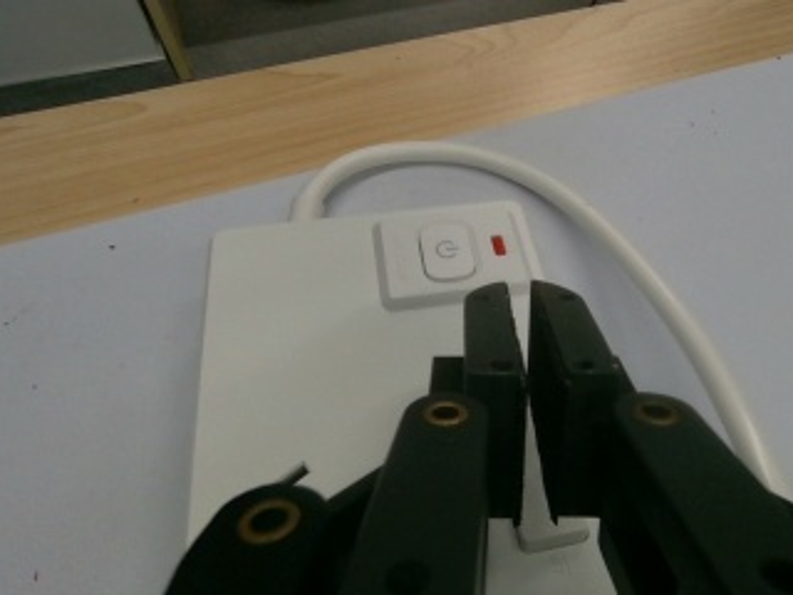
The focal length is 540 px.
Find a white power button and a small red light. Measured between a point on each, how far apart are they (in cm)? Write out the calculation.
White power button: at (439, 254), depth: about 14.0 cm
Small red light: at (499, 246), depth: about 14.3 cm
Offset in the image plane: about 1.6 cm
Depth offset = 14.3 - 14.0 = 0.3 cm
Straight-line distance = sqrt(offset in the image plane^2 + depth offset^2) = sqrt(1.6^2 + 0.3^2) = 1.6 cm
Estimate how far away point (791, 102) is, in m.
0.229
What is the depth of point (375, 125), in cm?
24.0
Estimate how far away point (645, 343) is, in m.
0.160
